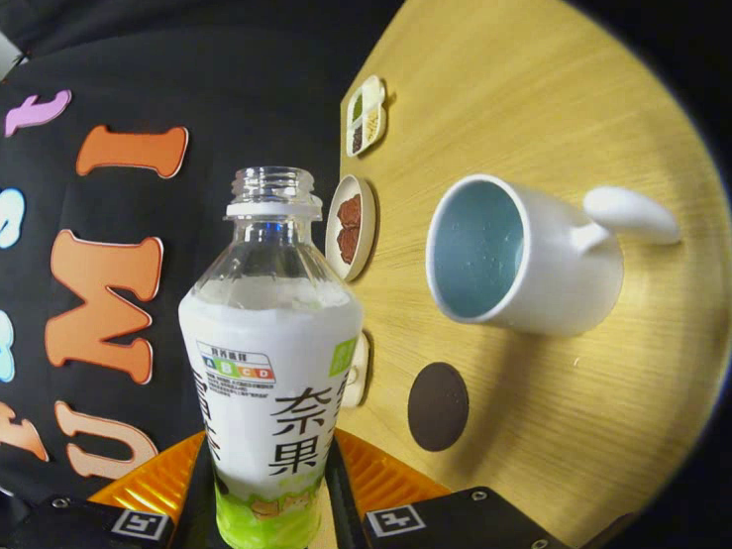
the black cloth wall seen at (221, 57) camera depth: 59.3cm
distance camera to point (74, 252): 46.7cm
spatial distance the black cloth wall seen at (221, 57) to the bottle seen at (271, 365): 90.0cm
